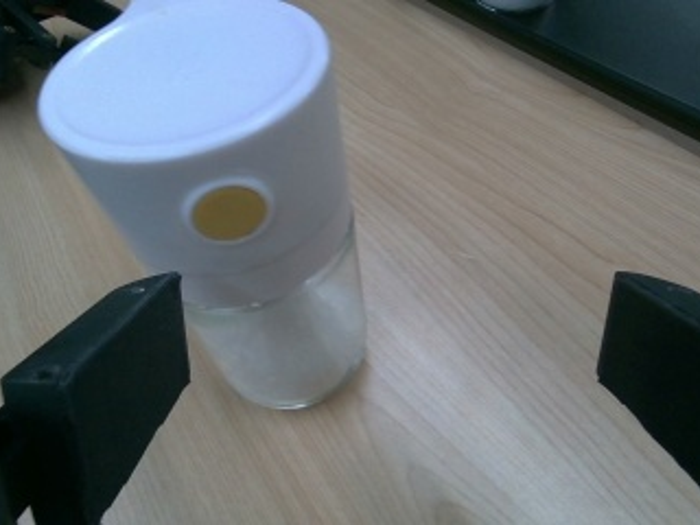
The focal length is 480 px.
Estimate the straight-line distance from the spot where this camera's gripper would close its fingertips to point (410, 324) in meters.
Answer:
0.094

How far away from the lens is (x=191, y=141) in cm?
8.3

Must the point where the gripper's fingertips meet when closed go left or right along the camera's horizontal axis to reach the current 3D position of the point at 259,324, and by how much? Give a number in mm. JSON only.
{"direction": "left", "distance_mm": 34}

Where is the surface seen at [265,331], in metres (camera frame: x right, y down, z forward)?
(-0.023, 0.019, 0.133)

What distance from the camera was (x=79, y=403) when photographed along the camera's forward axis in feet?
0.199

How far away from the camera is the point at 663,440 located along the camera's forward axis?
0.254 ft

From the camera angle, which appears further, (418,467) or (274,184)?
(418,467)

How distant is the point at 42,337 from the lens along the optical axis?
0.715ft

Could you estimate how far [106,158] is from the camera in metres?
0.084

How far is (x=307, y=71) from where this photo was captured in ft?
0.304

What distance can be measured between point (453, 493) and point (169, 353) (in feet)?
0.396

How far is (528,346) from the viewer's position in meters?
0.192

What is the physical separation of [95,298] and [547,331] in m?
0.207

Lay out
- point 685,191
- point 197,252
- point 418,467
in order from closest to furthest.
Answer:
point 197,252 < point 418,467 < point 685,191

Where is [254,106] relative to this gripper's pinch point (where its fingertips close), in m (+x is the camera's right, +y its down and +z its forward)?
(-0.027, -0.035, -0.025)

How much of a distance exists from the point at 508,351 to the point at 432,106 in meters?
0.169

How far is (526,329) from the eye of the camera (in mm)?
197

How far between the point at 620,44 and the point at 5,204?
388 millimetres

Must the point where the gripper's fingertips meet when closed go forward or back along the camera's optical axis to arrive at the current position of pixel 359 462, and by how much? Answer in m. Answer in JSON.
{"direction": "forward", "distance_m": 0.058}

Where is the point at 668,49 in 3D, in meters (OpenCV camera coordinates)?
(0.198, -0.133, 0.292)

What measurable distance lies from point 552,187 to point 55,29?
387mm

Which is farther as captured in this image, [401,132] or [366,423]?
[401,132]

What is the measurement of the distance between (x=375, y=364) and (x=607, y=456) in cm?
8.9

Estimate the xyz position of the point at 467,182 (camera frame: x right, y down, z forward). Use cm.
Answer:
(6.2, -4.2, 25.2)

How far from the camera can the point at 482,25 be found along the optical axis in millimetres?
344

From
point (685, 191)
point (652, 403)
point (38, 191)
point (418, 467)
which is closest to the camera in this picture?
point (652, 403)
